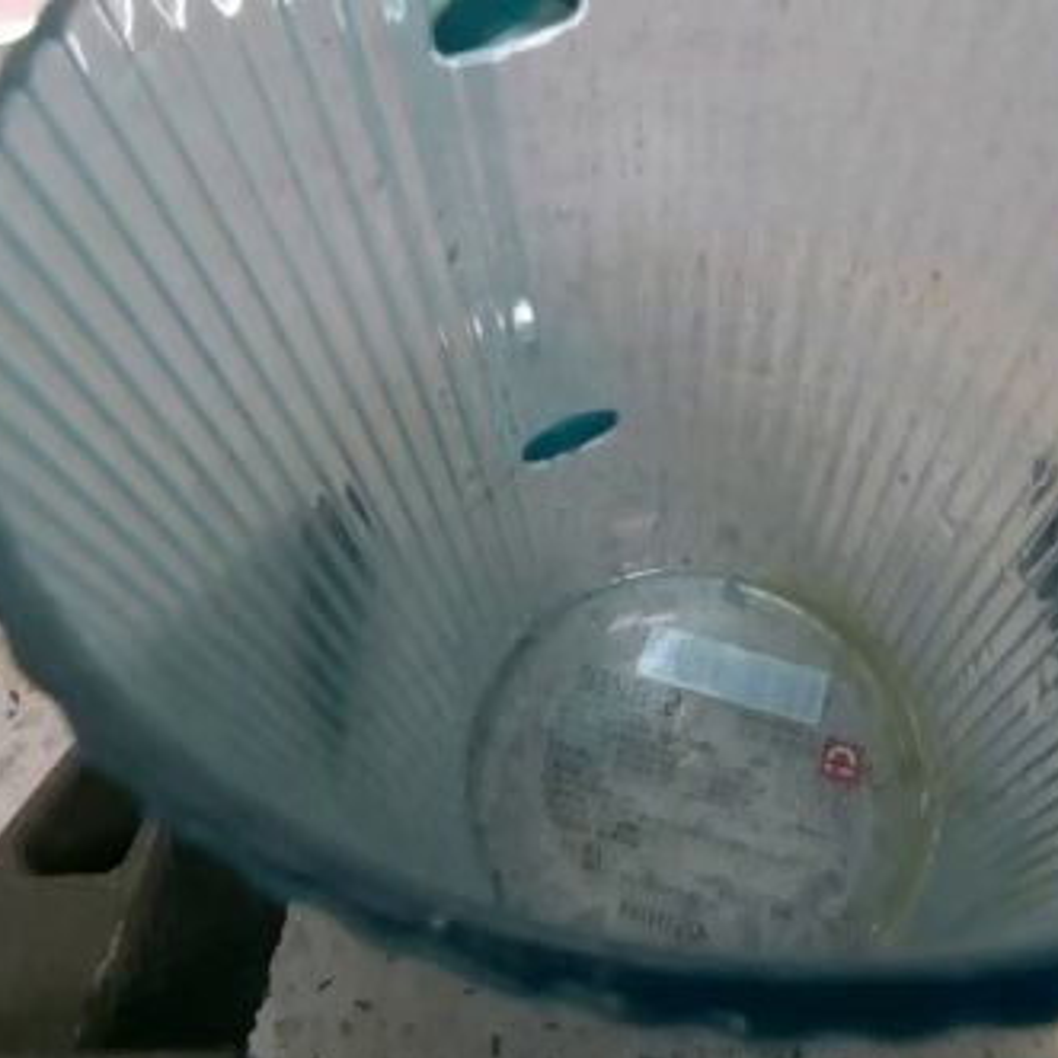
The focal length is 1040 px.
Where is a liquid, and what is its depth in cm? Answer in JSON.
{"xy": [701, 813], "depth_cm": 13.9}
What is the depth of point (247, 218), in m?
0.093
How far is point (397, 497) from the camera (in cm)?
12.1
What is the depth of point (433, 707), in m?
0.131
